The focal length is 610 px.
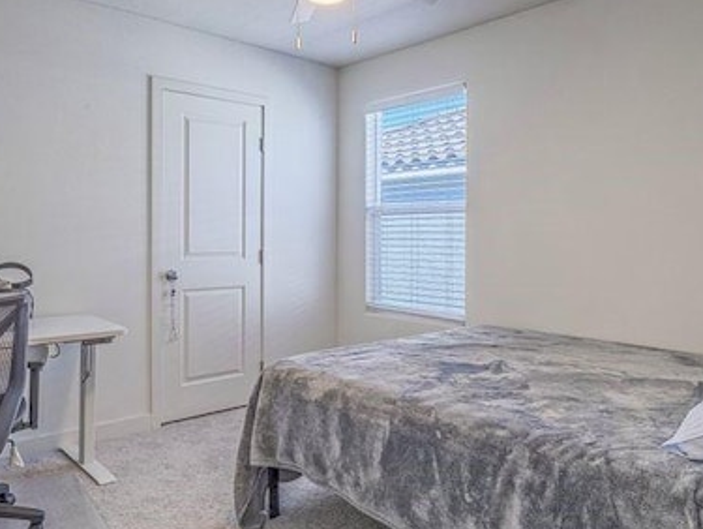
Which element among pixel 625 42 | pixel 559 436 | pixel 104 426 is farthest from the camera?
pixel 104 426

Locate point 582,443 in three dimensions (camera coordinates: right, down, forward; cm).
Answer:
(63, 48, 165)

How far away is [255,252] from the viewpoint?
430 centimetres

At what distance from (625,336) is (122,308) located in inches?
112

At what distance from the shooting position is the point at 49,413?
345 cm

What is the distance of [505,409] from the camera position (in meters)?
1.96

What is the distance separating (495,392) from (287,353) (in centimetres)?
260

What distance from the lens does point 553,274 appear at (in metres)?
3.46

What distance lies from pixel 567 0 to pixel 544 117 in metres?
0.64

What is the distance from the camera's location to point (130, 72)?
3623mm

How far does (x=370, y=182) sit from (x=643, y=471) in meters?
3.32

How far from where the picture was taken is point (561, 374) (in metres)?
2.43

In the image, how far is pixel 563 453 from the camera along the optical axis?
163 cm

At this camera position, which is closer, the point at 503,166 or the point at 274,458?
the point at 274,458

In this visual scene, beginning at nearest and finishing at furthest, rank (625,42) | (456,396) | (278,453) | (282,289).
(456,396) < (278,453) < (625,42) < (282,289)

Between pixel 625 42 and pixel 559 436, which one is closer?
pixel 559 436

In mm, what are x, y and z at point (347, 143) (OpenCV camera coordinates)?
(-28, -950, 4681)

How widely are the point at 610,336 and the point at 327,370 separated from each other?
1641 millimetres

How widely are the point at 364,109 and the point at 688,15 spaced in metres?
2.28

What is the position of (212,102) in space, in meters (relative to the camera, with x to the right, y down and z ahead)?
(-0.92, -1.08, 3.99)

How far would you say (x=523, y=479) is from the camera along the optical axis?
1.68 metres

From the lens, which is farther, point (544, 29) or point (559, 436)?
point (544, 29)

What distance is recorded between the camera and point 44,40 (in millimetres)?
3286
